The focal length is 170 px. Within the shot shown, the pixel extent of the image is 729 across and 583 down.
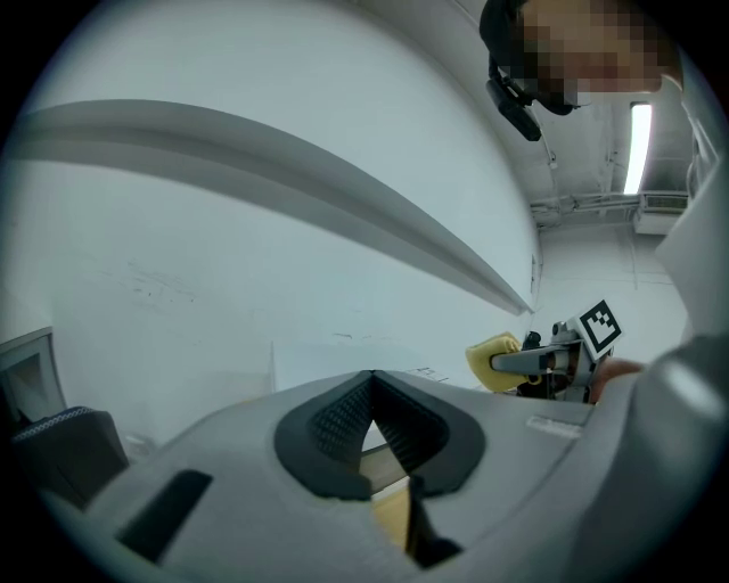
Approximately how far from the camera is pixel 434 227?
0.69m

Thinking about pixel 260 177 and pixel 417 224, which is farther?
pixel 417 224

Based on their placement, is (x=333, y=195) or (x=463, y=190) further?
(x=463, y=190)

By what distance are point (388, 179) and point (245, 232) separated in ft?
1.55

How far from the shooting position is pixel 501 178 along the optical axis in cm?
104.4

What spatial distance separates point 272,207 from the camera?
472 mm

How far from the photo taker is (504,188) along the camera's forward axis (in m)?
1.06

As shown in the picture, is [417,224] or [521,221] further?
[521,221]

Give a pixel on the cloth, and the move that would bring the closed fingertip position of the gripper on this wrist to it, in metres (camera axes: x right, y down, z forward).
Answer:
(481, 362), offset (0.162, 0.054, 0.106)

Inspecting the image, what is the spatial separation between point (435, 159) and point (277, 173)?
0.63 metres

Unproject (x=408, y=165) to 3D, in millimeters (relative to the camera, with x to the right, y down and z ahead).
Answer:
(151, -449, 529)

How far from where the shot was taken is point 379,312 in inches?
27.39

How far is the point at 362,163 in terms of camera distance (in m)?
0.44

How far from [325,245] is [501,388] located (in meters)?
0.59

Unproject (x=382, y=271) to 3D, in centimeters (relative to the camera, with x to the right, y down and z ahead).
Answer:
(6.6, -7.8, 69.7)

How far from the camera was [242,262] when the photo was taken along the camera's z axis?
437mm

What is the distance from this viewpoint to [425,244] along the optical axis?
83.4cm

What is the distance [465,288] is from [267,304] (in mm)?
1126
